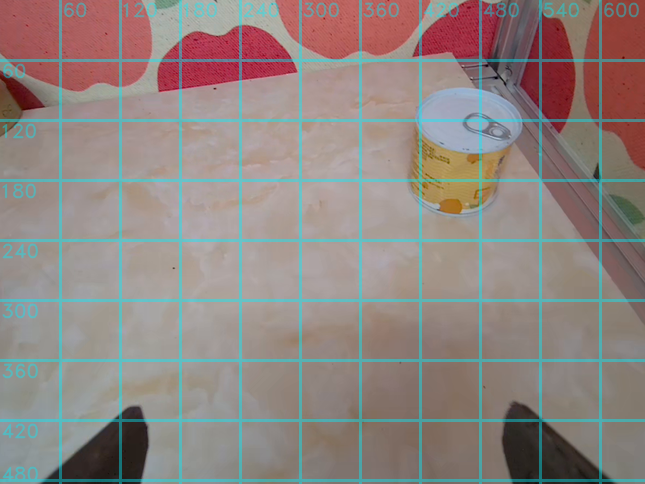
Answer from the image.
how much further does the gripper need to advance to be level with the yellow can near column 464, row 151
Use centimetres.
~19 centimetres
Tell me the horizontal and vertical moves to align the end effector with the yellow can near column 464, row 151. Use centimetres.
Right: 10 centimetres; up: 1 centimetre
